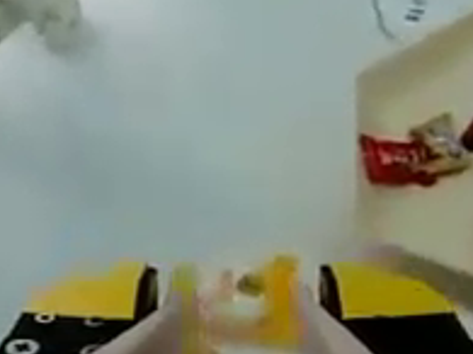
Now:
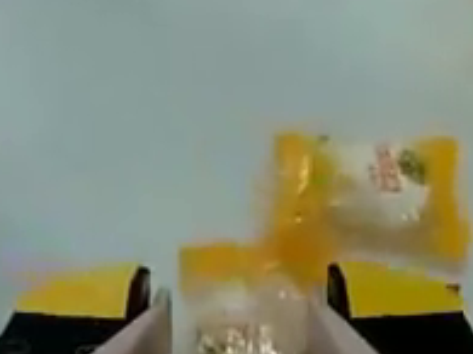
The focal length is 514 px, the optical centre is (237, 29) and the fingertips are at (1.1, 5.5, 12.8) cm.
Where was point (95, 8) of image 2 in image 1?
[55, 179]
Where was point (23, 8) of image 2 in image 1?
[7, 185]
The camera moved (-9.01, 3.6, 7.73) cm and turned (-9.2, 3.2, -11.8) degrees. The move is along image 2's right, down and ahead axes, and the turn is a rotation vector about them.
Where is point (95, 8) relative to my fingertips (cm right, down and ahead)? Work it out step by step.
In image 1: (55, 179)
Lens distortion: too large to triangulate
Depth by eye ≈ 28.5 cm
Right of the camera ≈ -8.1 cm
Down from the camera ≈ -1.2 cm
Offset = (right, down, depth) - fingertips = (-8.1, -1.2, 28.5) - (1.1, 5.5, 12.8) = (-9.2, -6.7, 15.7) cm
Is that point where the fingertips would close? no
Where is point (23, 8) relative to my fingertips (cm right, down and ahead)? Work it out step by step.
In image 1: (7, 185)
Lens distortion: too large to triangulate
Depth by eye ≈ 29.4 cm
Right of the camera ≈ -13.1 cm
Down from the camera ≈ -1.3 cm
Offset = (right, down, depth) - fingertips = (-13.1, -1.3, 29.4) - (1.1, 5.5, 12.8) = (-14.2, -6.8, 16.6) cm
Is that point where the fingertips would close? no
